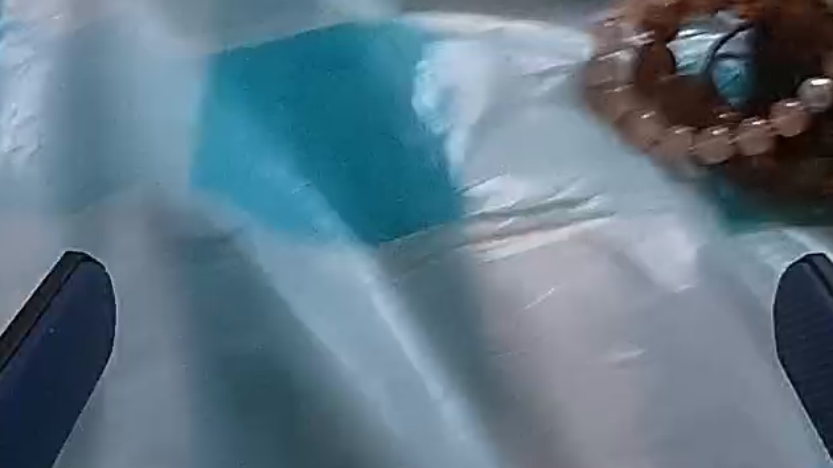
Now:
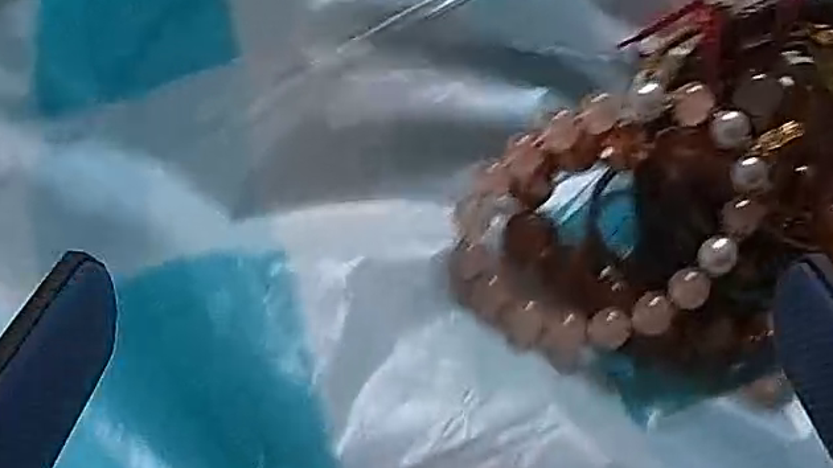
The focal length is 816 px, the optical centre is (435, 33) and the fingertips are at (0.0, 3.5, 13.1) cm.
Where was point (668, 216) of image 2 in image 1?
[775, 74]
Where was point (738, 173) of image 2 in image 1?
out of view
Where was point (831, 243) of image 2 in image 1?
out of view
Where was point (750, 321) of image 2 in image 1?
out of view
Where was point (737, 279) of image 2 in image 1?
[830, 126]
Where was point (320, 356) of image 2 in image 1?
[459, 120]
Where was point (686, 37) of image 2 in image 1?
out of view
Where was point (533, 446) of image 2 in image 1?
[637, 221]
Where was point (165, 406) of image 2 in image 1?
[313, 136]
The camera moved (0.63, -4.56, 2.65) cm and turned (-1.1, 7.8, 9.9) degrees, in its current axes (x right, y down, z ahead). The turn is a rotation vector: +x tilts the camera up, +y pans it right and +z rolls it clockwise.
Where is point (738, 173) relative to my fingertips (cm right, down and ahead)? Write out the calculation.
In image 1: out of view, so can't triangulate
Estimated depth ≈ 15.4 cm
Right of the camera ≈ 6.1 cm
Down from the camera ≈ 2.8 cm
Offset = (right, down, depth) - fingertips = (6.1, 2.8, 15.4) - (0.0, 3.5, 13.1) = (6.1, -0.7, 2.3) cm
Between the fingers? no
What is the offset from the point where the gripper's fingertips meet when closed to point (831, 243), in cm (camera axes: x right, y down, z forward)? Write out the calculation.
In image 1: out of view, so can't triangulate
Estimated depth ≈ 15.7 cm
Right of the camera ≈ 8.5 cm
Down from the camera ≈ 4.5 cm
Offset = (right, down, depth) - fingertips = (8.5, 4.5, 15.7) - (0.0, 3.5, 13.1) = (8.5, 1.0, 2.6) cm
Between the fingers? no
